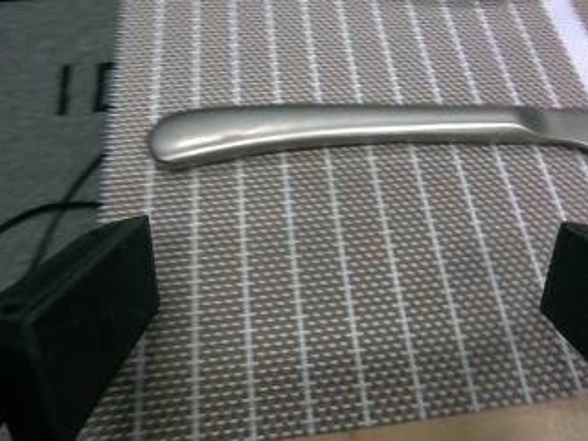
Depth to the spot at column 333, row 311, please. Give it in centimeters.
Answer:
10.1
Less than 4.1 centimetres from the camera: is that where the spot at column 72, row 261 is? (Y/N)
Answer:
N.
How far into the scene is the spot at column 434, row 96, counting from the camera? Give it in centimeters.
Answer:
12.8
